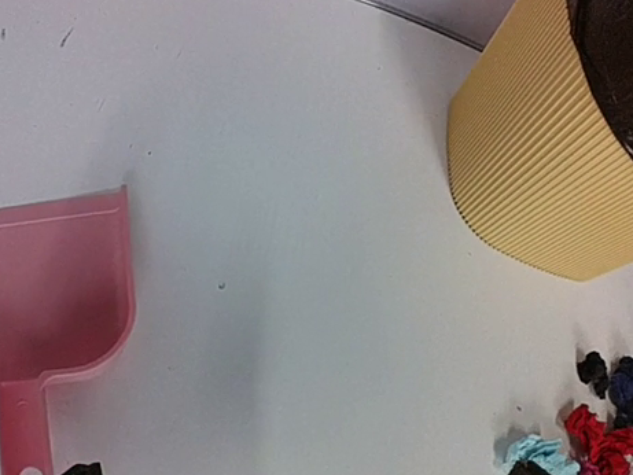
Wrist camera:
### camera to pixel (309, 260) distance pls
Answer in millimetres.
318

### Check if pixel (422, 59) is closer to camera than pixel (44, 426). True or false?
False

### please estimate depth for pixel (438, 150)
Answer in millimetres.
411

### Which is the far one, pixel (595, 128) or pixel (408, 7)?
pixel (408, 7)

### I want to know how far pixel (422, 59) is from pixel (408, 7). Answer in millimetres.
121

### What's the length of the vector from pixel (595, 128) to pixel (326, 229)? Answer in millimetres.
196

